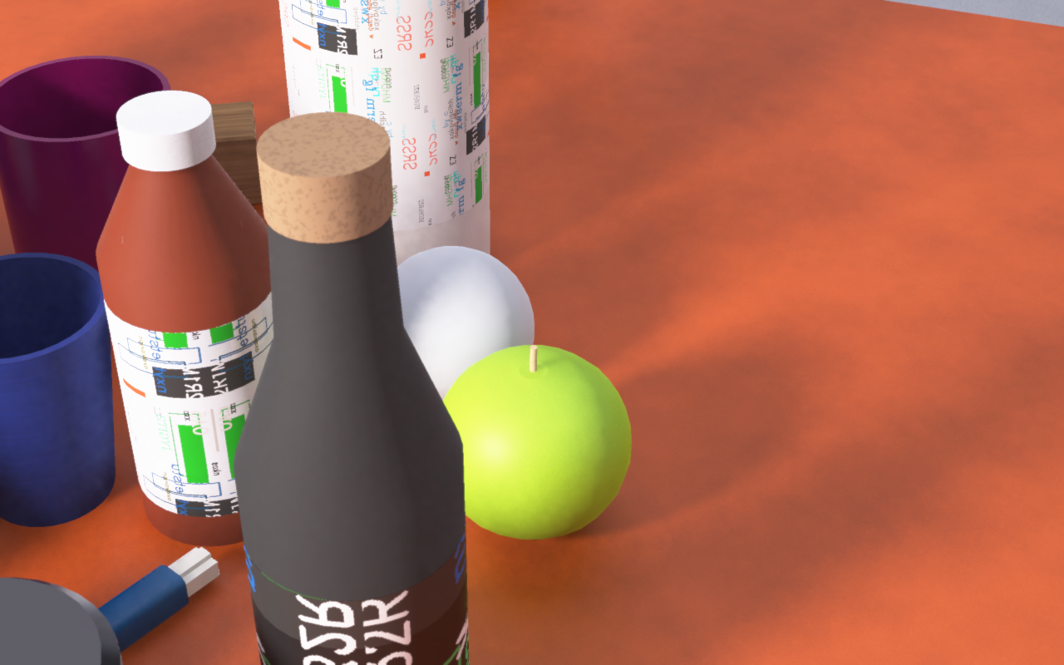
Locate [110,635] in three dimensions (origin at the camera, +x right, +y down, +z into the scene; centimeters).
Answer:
(-10.7, 7.7, 39.3)

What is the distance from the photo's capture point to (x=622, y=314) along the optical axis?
2.265 ft

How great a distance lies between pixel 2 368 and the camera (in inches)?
20.52

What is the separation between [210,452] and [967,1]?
241.9 centimetres

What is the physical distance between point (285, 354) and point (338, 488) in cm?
3.5

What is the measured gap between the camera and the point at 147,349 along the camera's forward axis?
0.518 m

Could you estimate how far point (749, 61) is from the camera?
0.893 meters

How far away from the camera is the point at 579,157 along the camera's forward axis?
2.632 ft

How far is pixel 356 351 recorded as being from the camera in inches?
14.36

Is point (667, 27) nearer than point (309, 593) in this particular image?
No

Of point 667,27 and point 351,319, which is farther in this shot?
point 667,27

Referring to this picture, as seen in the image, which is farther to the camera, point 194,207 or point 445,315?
point 445,315

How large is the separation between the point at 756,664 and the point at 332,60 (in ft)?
0.957

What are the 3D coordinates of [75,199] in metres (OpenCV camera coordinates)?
(-0.196, -0.057, 0.662)

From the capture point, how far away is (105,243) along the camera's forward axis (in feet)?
1.682

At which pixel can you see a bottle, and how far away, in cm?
(184, 313), 50.8 cm

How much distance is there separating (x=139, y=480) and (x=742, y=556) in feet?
0.741

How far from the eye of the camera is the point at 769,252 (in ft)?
2.402
